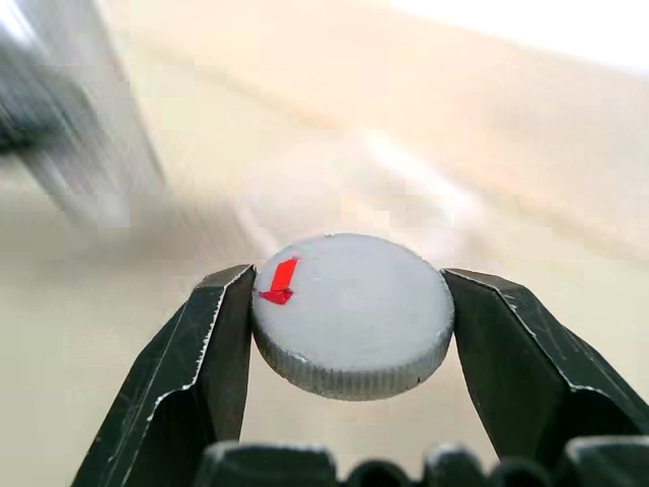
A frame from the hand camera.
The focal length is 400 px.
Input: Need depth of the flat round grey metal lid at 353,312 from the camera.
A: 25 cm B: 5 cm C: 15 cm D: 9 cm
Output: D
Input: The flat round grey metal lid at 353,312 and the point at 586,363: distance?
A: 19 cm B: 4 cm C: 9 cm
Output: B
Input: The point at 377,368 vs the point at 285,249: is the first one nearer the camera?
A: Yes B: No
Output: A
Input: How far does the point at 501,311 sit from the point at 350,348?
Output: 3 cm.
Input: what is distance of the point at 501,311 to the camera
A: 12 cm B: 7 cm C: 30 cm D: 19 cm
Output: B
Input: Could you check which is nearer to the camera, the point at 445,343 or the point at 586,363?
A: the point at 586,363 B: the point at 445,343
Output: A
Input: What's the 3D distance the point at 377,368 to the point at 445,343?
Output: 2 cm.
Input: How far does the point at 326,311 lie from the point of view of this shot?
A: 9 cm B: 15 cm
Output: A
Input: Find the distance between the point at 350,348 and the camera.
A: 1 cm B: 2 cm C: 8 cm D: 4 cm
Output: C
